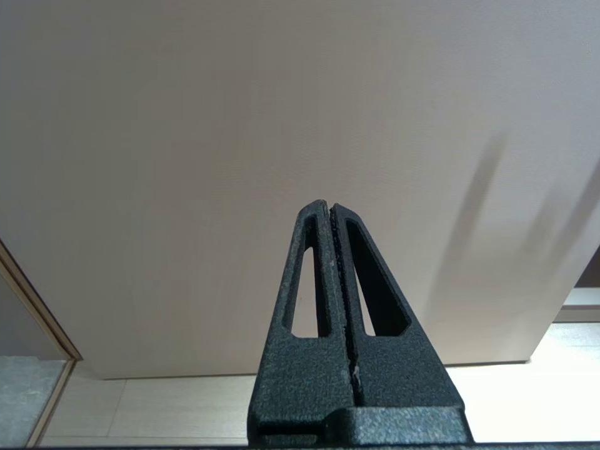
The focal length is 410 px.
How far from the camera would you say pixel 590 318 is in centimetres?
95.5

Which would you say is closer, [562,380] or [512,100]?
[512,100]

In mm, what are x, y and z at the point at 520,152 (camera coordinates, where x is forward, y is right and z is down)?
(551, 296, -97)

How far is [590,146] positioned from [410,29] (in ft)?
1.006

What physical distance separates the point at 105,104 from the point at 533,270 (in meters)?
0.707

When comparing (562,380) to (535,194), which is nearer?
(535,194)

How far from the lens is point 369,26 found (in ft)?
1.461

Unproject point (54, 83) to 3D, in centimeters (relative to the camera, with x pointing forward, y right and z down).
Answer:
(47.4, -29.2, -16.8)

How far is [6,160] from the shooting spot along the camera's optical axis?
0.537m

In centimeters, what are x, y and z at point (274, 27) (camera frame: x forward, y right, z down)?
(44.3, -2.9, -21.5)

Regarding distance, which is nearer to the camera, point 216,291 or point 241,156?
point 241,156

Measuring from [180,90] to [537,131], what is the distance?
455mm

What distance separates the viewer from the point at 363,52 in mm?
463

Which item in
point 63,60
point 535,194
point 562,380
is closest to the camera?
point 63,60

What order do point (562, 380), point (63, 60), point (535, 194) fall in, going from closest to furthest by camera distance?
point (63, 60) < point (535, 194) < point (562, 380)

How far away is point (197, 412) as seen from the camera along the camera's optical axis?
2.734 ft

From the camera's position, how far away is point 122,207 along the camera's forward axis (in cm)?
59.0

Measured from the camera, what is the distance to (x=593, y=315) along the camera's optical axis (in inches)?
37.34

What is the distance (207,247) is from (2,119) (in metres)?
0.318

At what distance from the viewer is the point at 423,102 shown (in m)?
0.503

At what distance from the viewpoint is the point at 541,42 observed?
462mm

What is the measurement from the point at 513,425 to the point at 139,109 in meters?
0.875

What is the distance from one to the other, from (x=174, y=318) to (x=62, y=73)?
1.505 ft
